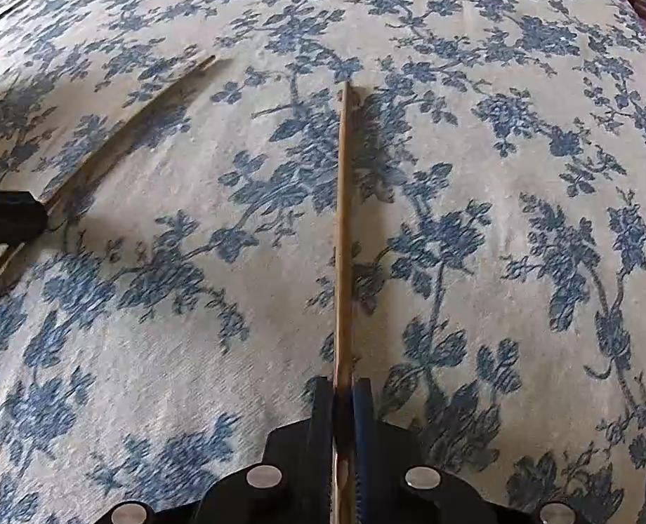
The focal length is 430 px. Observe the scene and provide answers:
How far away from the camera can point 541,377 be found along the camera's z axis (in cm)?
12.8

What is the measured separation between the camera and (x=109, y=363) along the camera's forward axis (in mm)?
135

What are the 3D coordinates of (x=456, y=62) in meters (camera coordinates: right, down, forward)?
(0.076, -0.117, 0.224)

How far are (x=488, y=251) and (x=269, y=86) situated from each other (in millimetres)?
137

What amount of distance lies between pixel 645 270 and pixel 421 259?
0.338ft

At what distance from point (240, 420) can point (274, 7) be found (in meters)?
0.267

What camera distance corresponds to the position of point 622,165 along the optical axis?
18.2 cm

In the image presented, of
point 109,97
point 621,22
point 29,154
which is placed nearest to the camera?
point 29,154

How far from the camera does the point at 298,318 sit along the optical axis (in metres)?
0.142

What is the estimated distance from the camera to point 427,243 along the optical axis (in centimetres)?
15.7

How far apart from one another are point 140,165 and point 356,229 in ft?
0.344

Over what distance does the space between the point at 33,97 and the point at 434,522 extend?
12.38 inches

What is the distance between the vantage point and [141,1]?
0.966 ft

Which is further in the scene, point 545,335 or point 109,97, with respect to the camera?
point 109,97

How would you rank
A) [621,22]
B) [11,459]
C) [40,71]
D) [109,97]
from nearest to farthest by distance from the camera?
[11,459] < [109,97] < [40,71] < [621,22]

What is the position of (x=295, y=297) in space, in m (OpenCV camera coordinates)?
(-0.009, 0.012, 0.147)

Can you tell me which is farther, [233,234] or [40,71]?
[40,71]

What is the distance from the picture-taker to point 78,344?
13.8 cm

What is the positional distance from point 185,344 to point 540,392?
12.0 centimetres

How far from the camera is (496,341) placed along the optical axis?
0.135m

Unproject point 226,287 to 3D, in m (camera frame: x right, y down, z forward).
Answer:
(-0.034, 0.009, 0.149)

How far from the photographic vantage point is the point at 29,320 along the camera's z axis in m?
0.144

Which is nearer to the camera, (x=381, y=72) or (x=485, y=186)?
(x=485, y=186)
